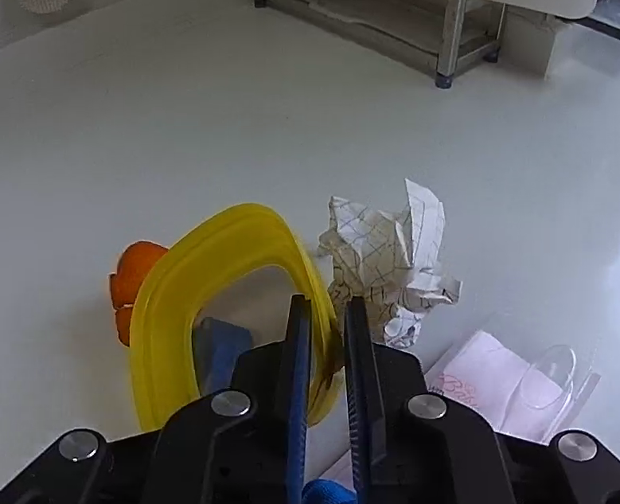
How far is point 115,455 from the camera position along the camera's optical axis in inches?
3.04

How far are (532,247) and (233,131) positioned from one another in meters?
0.178

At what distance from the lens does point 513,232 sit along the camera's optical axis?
0.739ft

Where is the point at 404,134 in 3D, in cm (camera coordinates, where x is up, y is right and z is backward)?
(6.9, 5.6, -27.8)

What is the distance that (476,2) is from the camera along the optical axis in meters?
0.274

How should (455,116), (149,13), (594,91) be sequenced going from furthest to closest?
(149,13) → (594,91) → (455,116)

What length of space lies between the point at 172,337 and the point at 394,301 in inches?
2.74

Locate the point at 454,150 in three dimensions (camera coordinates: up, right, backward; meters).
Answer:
(0.057, 0.084, -0.268)

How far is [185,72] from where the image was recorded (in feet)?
1.075

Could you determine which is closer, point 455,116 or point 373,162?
point 373,162

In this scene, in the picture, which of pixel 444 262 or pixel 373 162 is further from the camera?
pixel 373 162

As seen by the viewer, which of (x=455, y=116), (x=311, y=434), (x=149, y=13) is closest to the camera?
(x=311, y=434)

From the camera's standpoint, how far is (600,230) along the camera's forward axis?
0.741 ft

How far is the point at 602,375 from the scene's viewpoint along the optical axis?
6.73 inches

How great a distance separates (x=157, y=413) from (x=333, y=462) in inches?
2.34

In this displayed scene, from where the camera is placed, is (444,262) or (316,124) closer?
(444,262)

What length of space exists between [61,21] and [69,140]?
121 millimetres

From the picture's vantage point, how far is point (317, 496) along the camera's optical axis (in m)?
0.129

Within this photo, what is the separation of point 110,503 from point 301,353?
0.162 ft

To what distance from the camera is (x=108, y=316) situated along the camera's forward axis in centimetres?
19.1

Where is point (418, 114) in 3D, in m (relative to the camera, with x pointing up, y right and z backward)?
(0.086, 0.068, -0.293)

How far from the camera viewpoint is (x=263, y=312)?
18.4cm

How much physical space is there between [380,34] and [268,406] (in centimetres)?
31.8
